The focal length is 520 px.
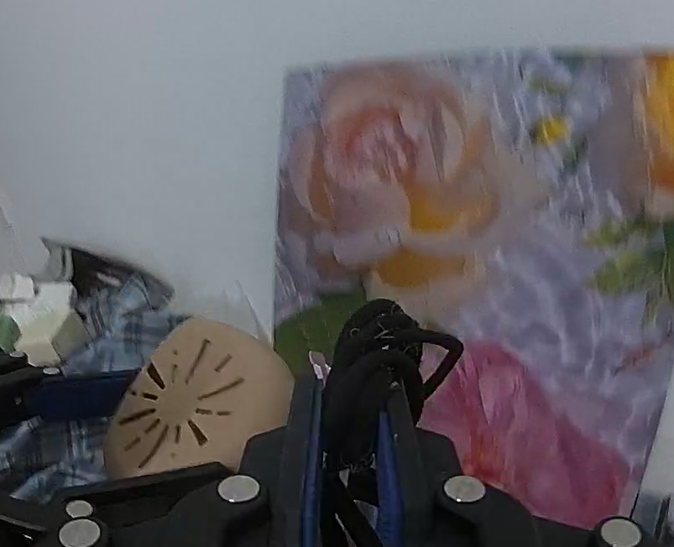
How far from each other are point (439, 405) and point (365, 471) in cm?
22.8

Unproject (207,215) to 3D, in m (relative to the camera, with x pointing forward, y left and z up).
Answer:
(0.538, 0.138, 0.062)

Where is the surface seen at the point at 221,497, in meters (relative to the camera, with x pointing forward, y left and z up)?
(0.079, 0.019, -0.037)

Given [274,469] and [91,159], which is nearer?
[274,469]

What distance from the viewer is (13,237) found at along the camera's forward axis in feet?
3.016

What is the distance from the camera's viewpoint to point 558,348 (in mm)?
277

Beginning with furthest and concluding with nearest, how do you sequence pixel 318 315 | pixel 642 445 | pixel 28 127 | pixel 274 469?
1. pixel 28 127
2. pixel 318 315
3. pixel 642 445
4. pixel 274 469

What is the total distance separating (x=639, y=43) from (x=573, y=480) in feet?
0.899

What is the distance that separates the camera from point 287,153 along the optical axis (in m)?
0.390

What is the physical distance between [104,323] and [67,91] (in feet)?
1.156

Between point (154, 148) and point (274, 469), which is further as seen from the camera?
point (154, 148)

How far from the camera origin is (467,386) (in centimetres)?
31.7

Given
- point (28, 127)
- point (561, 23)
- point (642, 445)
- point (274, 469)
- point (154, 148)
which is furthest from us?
point (28, 127)

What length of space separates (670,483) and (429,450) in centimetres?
33.1

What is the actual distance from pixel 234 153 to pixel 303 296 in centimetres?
17.4

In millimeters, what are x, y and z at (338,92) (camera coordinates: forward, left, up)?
(354, -1, 129)

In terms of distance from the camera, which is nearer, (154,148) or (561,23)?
(561,23)

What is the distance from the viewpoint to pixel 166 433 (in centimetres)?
16.7

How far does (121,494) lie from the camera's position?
122 millimetres

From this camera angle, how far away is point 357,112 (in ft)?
1.134

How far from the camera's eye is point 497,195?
29.1 cm

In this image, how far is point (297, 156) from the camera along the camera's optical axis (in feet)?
1.262

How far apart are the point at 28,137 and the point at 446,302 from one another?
75.9 centimetres
